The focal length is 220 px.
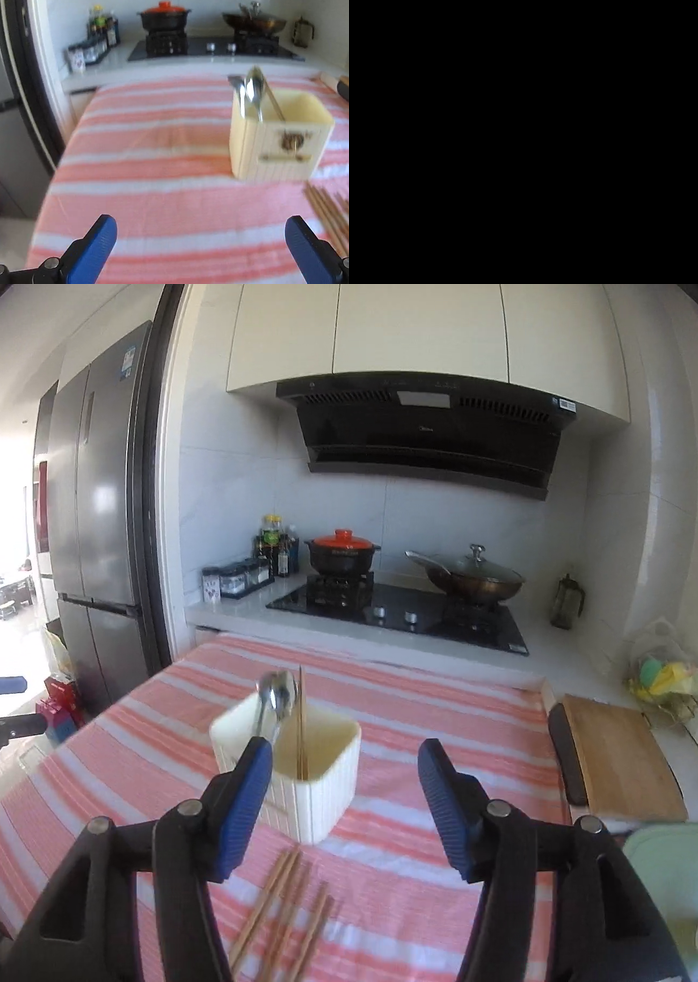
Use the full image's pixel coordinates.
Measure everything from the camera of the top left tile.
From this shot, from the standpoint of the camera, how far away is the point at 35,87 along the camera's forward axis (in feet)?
2.105

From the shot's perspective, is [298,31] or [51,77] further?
[298,31]

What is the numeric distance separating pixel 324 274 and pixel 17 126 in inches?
39.27

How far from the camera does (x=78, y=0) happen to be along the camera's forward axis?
0.802 metres

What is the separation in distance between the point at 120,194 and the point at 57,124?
0.549m

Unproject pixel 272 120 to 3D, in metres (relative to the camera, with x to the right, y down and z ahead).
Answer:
(0.178, -0.042, 0.370)

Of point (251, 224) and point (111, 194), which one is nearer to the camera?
point (251, 224)

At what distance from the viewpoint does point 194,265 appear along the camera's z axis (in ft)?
0.817

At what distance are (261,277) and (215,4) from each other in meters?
1.297

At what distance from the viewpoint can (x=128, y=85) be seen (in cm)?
72.5

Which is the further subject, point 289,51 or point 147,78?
point 289,51

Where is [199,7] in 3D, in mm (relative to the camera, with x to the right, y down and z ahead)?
(121, -782, 1079)

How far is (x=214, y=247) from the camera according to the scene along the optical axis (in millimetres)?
267

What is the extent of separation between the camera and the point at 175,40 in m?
0.908

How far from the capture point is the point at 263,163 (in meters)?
0.326

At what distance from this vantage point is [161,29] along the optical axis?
87.1 centimetres

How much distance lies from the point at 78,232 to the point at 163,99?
17.01 inches

